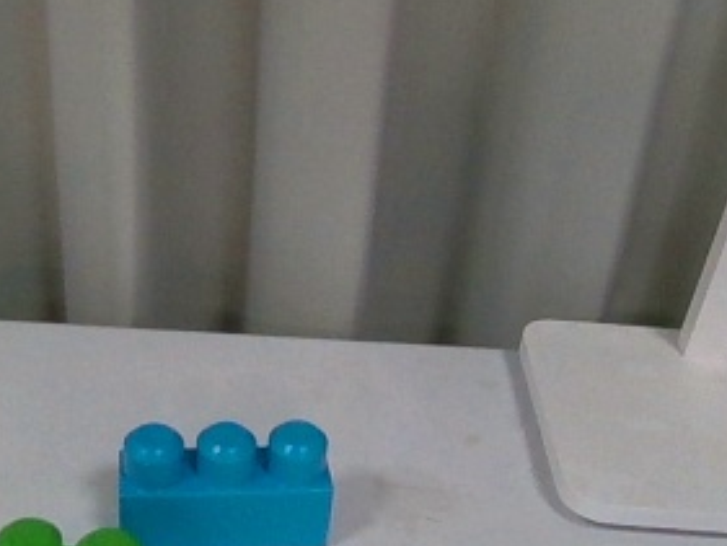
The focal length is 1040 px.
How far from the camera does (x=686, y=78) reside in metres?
0.652

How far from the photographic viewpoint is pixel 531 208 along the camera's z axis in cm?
66.0

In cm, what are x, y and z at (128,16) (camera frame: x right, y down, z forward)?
(-13.3, -14.4, 58.2)

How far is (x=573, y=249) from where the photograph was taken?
0.669 meters

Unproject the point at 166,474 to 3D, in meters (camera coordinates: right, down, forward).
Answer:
(-0.087, 0.089, 0.445)

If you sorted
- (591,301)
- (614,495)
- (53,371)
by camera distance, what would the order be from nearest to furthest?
(614,495)
(53,371)
(591,301)

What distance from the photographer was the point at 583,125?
0.631m

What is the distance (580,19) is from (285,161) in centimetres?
18.7

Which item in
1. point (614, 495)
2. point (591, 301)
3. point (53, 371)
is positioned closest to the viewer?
point (614, 495)

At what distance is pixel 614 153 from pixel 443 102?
107mm

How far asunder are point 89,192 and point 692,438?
1.260 ft

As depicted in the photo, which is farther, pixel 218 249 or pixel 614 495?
pixel 218 249

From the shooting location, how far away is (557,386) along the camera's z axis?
603mm

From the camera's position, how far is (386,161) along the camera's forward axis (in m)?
0.652

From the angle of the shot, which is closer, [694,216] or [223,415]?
[223,415]

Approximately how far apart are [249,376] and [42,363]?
0.402 feet

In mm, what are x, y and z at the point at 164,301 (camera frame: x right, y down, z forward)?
(-137, 20, 700)

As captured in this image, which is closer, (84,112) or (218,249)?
(84,112)

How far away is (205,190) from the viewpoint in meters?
0.676

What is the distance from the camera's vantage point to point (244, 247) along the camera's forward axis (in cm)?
69.4

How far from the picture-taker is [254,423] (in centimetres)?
56.8

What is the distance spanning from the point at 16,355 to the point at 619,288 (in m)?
0.393

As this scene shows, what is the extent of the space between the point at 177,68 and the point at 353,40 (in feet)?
0.363
